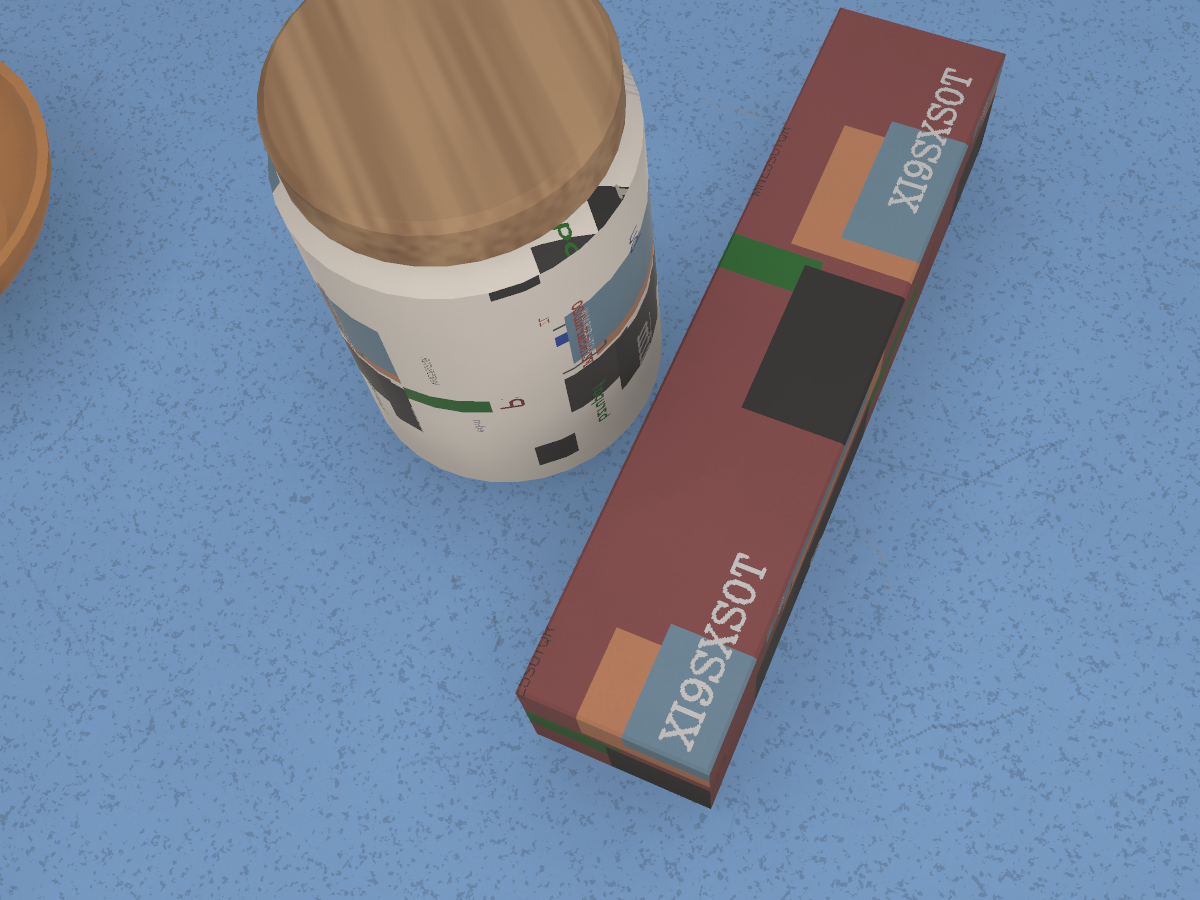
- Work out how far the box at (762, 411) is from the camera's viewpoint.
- about 13.0 inches
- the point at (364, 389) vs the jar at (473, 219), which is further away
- the point at (364, 389)
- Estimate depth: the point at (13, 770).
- about 13.8 inches
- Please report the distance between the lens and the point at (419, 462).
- about 14.9 inches
